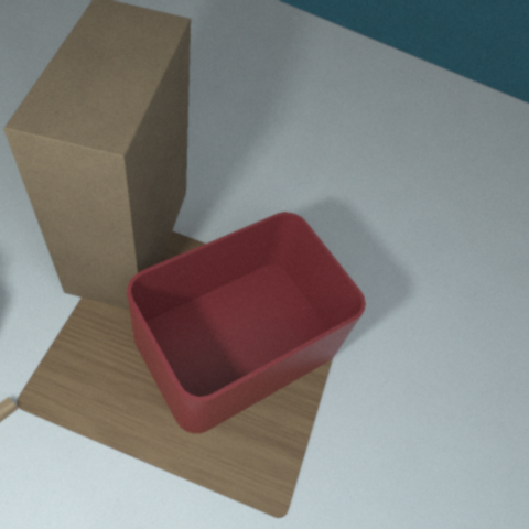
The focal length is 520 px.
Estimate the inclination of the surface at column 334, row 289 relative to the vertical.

approx. 0 degrees

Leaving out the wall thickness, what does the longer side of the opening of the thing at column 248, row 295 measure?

approx. 18.1 centimetres

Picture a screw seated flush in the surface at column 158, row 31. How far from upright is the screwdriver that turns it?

approx. 0 degrees

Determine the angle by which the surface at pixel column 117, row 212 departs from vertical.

approx. 0 degrees

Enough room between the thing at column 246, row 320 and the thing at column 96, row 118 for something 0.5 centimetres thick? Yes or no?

yes

